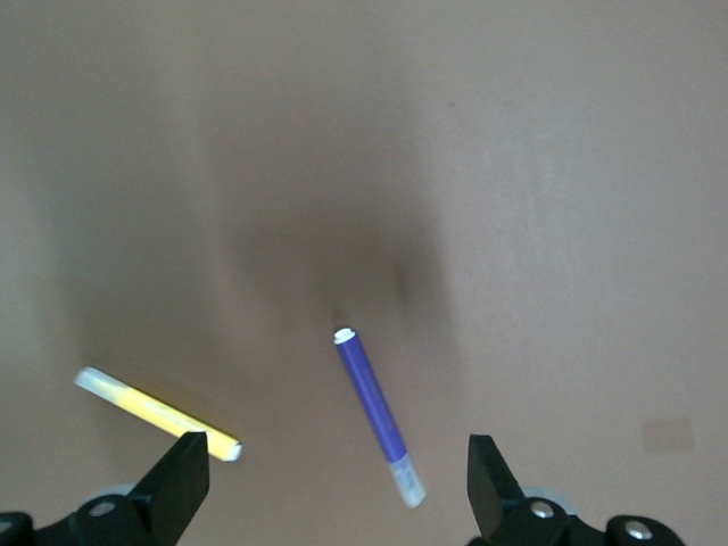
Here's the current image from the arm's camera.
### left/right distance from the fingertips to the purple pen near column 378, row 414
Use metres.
Right: 0.017 m.

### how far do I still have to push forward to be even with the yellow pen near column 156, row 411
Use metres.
Approximately 0.154 m.

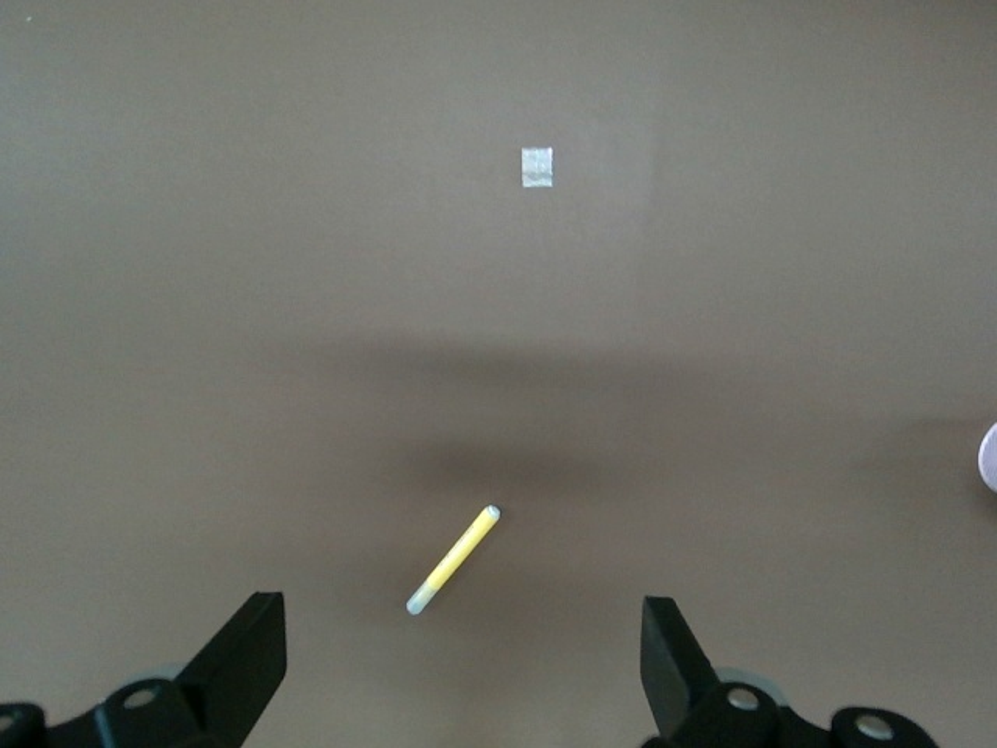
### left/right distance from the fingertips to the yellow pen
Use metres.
Left: 0.035 m.

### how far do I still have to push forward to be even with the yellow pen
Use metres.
Approximately 0.376 m.

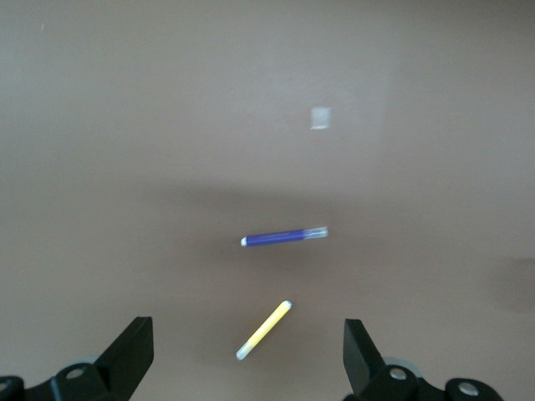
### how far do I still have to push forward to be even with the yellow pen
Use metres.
Approximately 0.355 m.

